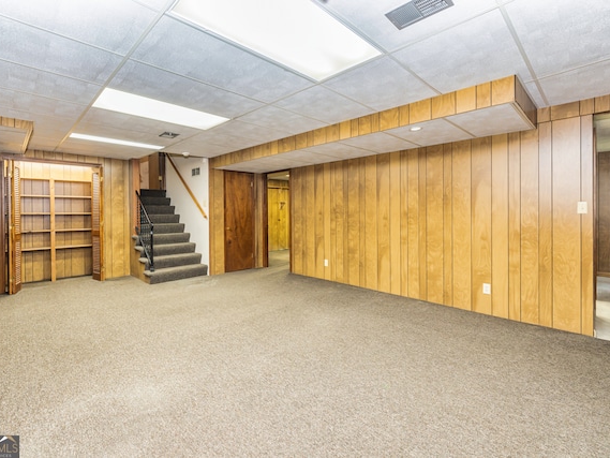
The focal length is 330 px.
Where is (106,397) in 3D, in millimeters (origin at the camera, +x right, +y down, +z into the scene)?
(-1313, 1112, 2111)

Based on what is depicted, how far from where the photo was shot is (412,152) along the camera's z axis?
4.50m

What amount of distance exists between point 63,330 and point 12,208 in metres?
2.71

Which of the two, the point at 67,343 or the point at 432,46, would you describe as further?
the point at 67,343

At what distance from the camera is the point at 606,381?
2.41 m

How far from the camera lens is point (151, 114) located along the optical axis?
3.41 meters

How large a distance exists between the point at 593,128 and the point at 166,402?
4.30 m

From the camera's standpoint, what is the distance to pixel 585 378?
2449 millimetres

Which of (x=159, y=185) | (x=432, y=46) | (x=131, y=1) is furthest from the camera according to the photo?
(x=159, y=185)

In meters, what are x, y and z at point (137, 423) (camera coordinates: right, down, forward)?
(-0.97, 1.13, 1.86)

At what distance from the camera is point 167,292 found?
191 inches

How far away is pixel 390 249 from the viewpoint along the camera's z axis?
15.7 ft

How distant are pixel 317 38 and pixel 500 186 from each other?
2.80 metres

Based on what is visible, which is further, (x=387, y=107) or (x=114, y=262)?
(x=114, y=262)

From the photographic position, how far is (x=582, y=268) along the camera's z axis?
10.7ft

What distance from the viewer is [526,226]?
3.58 meters

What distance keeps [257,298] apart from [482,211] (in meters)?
3.06

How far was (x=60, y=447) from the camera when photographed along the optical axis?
1.65 m

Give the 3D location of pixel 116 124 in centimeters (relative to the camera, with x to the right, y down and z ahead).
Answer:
(-213, -117, 361)

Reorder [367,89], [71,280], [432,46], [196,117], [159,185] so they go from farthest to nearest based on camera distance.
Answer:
[159,185], [71,280], [196,117], [367,89], [432,46]

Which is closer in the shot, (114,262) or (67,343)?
(67,343)

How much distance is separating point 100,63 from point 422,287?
4226mm

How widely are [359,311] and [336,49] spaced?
2.87 meters
